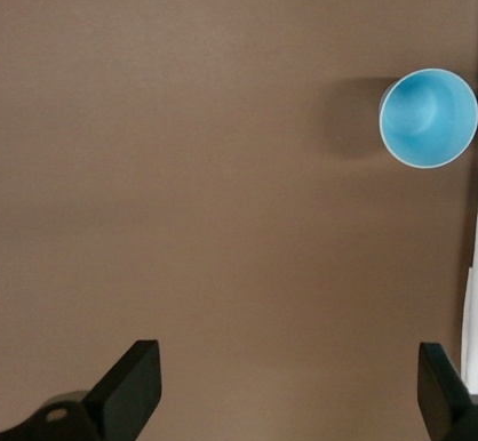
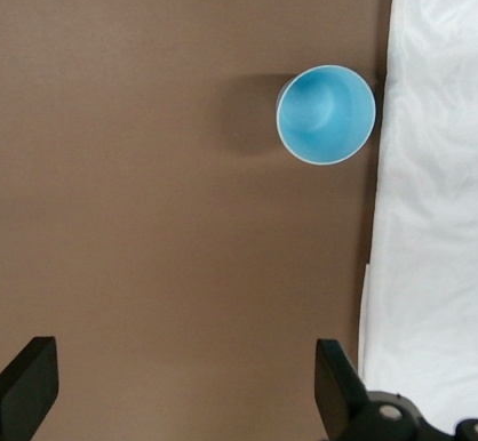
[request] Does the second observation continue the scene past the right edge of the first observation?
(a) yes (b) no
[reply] (a) yes
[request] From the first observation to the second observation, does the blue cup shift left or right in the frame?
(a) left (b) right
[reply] (a) left
